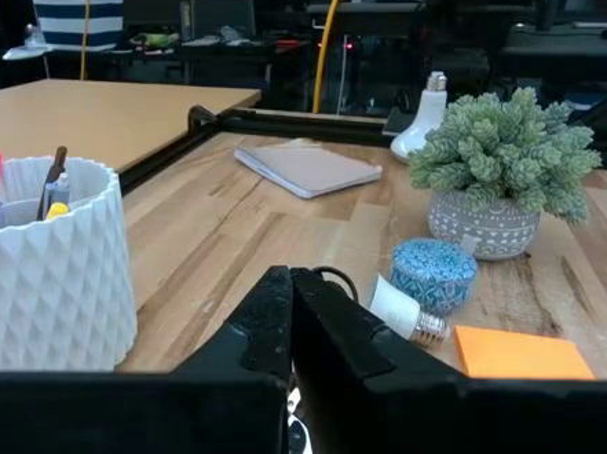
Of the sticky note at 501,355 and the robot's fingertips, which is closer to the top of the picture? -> The robot's fingertips.
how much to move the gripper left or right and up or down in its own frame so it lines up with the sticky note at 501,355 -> 165 millimetres right and 136 millimetres down.
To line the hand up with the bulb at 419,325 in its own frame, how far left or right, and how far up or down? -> 117 millimetres right and 127 millimetres down.
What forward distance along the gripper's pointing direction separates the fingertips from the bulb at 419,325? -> 171 millimetres.
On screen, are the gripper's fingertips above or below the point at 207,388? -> Above.
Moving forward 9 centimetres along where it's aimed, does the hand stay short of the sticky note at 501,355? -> Yep.
